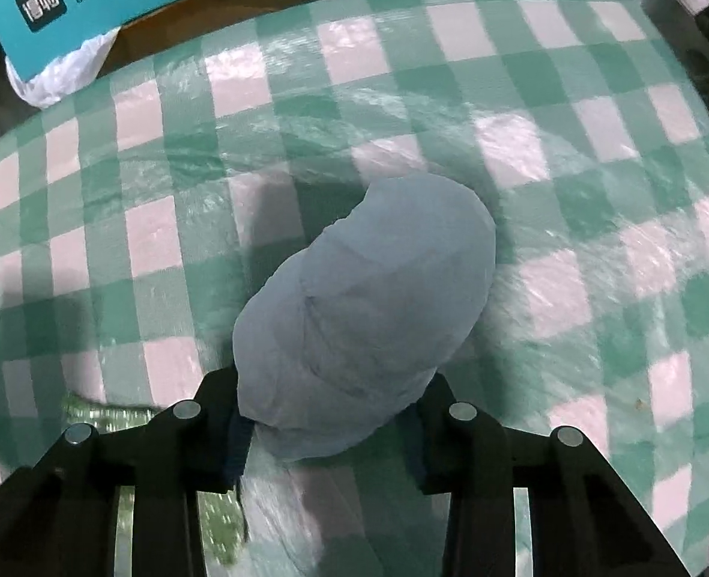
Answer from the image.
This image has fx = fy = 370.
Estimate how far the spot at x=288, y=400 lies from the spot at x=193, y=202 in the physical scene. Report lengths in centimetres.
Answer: 12.1
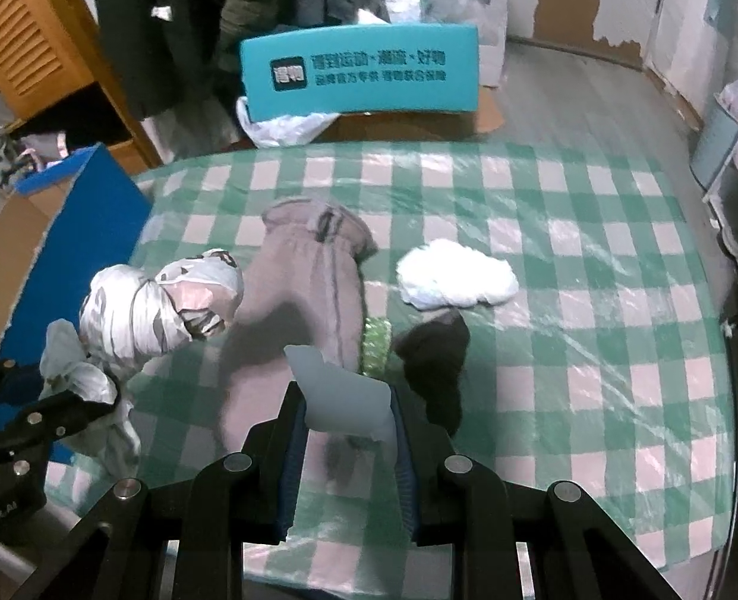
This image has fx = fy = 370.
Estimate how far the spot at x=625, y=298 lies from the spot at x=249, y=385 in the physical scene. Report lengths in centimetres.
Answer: 32.0
